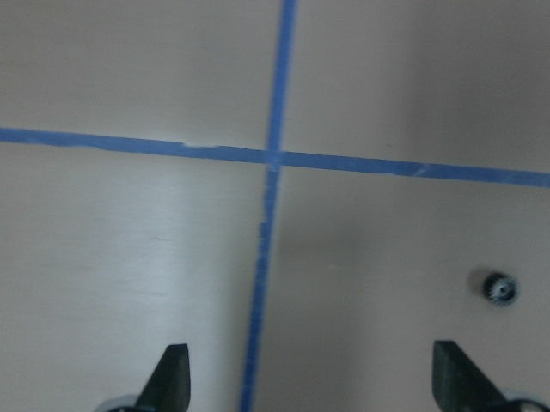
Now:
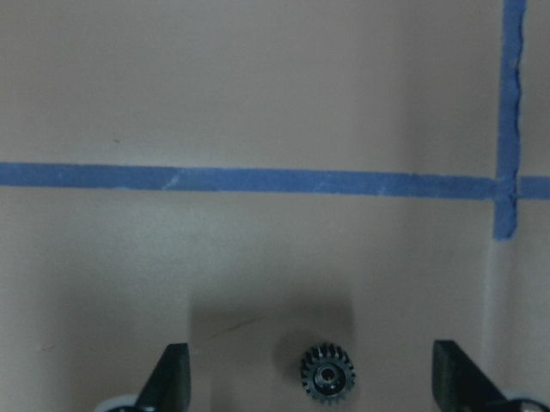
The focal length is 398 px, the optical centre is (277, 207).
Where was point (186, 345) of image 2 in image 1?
on the gripper
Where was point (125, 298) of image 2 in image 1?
[383, 238]
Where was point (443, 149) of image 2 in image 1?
out of view
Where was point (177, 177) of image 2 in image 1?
[422, 169]
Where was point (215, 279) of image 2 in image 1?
[438, 231]
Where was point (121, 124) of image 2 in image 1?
[391, 134]
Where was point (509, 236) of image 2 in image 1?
out of view
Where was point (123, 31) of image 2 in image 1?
[398, 78]
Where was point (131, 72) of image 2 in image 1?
[400, 104]
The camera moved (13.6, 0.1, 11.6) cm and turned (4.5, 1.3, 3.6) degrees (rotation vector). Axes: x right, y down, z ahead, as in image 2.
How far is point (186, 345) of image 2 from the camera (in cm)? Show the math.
Same point in image 1: it moves with the camera, so can't triangulate
Estimated depth ≈ 14.1 cm
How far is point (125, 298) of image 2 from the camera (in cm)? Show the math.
Same point in image 1: (383, 238)
Lens distortion: small
Without the rotation = (383, 238) rotated by (-4.5, -1.3, -3.6) degrees = (377, 263)
Parallax in x = 377 − 125 = 252 px
Pixels from centre = 377 − 277 = 100 px
Depth = (focal length × move right − pixels from centre × move ahead) / parallax = (398 × 13.6 − 100 × 11.6) / 252 = (5412.8 − 1160) / 252 = 4252.8 / 252 = 16.9 cm
